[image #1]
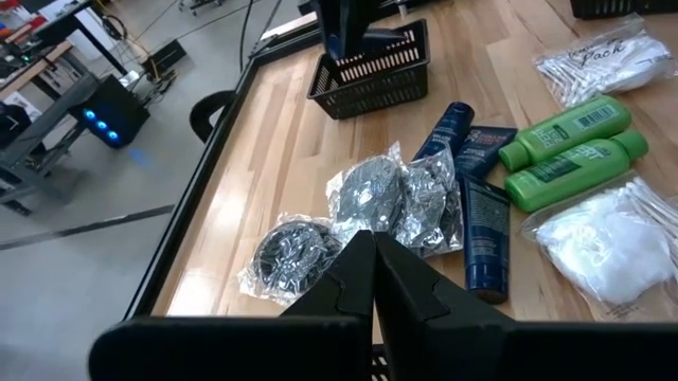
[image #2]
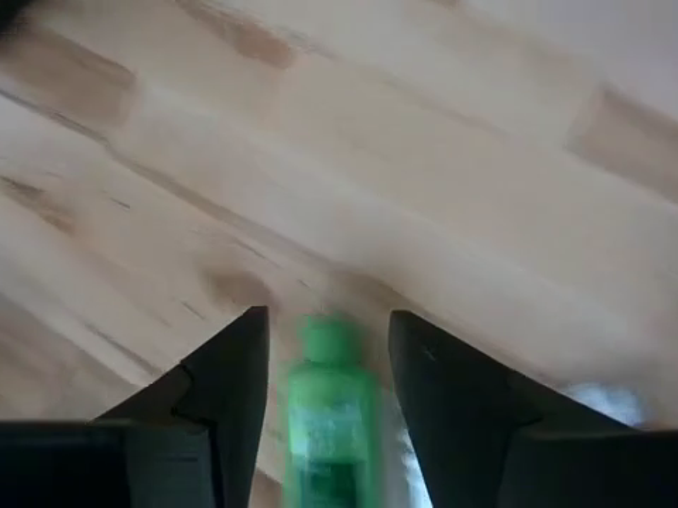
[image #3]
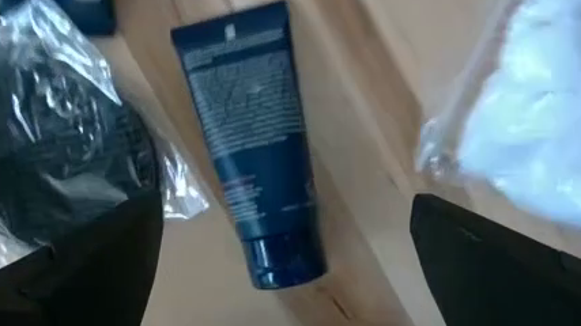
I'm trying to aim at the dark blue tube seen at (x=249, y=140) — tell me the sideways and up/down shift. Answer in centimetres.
1.0 left, 0.4 up
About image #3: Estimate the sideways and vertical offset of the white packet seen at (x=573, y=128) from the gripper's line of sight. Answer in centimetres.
10.3 right, 0.8 up
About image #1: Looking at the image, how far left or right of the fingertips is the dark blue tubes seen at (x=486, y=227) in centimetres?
9.7 right
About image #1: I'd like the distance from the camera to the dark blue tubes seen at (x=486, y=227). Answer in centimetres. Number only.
25.4
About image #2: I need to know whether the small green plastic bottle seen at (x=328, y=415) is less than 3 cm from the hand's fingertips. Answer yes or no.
No.
